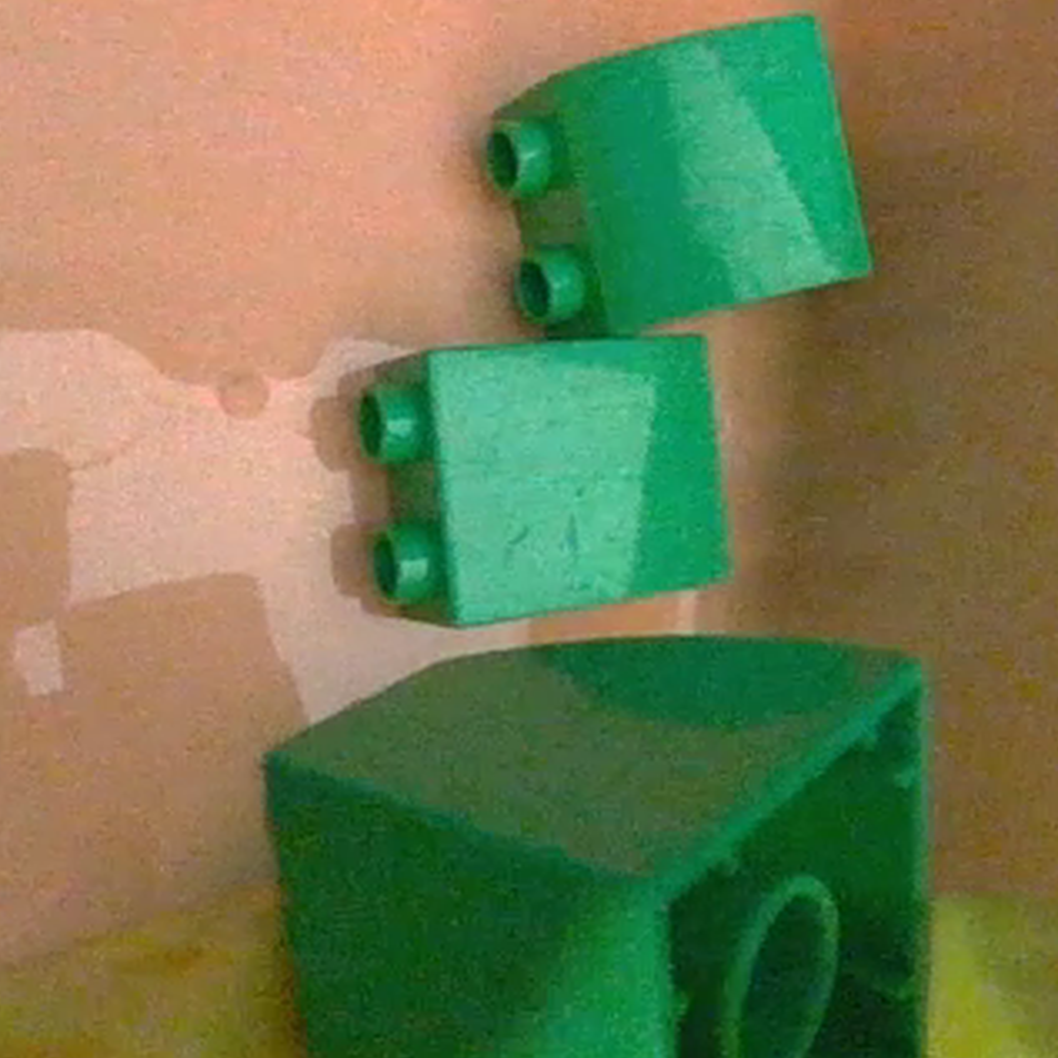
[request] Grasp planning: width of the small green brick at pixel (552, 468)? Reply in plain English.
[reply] My estimate is 4.0 cm.
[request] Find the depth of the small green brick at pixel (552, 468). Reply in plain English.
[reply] Roughly 15.2 cm.
